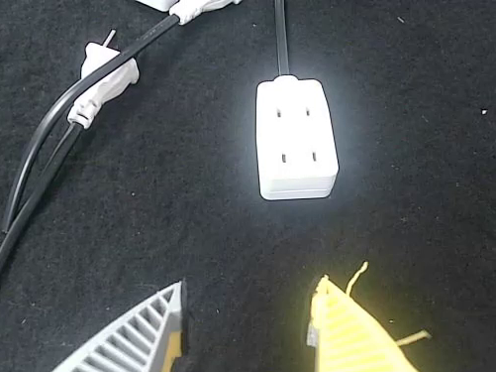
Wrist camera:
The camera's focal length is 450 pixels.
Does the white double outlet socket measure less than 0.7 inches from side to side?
No.
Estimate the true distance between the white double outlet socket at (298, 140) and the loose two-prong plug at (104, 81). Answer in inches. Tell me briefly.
Roughly 3.5 inches in a straight line.
